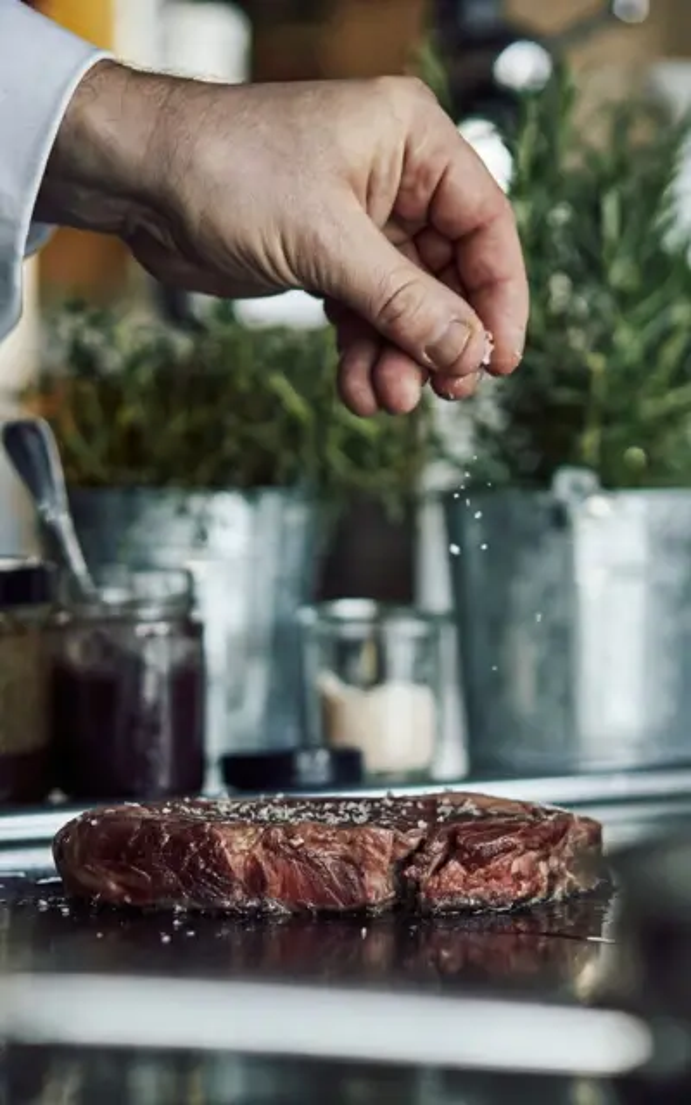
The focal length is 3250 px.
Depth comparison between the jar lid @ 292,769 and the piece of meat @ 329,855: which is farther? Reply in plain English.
The more distant is the jar lid.
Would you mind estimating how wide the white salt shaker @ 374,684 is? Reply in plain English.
About 0.06 m across.
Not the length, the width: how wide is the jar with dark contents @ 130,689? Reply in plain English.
Looks like 0.06 m.
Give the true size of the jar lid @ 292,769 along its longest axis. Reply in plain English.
Around 0.06 m, longest side.
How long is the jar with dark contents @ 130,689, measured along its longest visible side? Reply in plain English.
Best guess, 0.10 m.
